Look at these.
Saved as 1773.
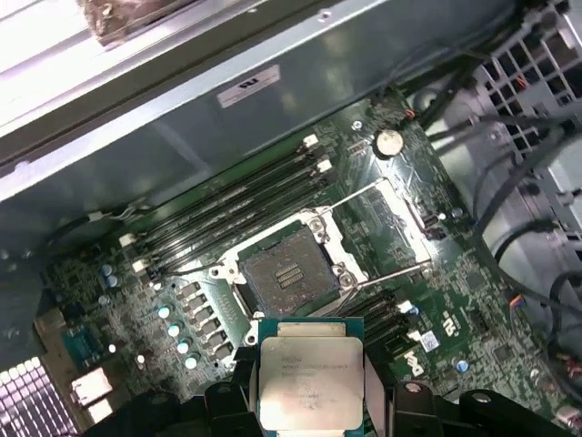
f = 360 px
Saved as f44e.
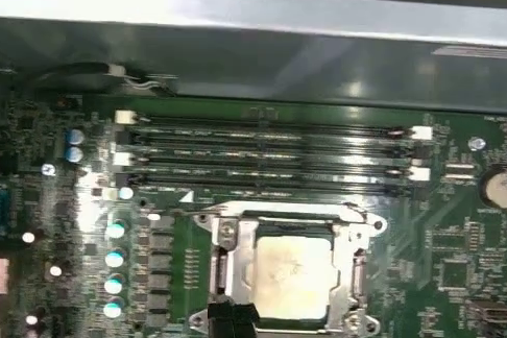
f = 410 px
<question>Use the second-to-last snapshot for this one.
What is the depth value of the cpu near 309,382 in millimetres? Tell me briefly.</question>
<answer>144 millimeters.</answer>
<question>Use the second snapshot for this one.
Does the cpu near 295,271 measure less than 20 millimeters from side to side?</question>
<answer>Nope.</answer>
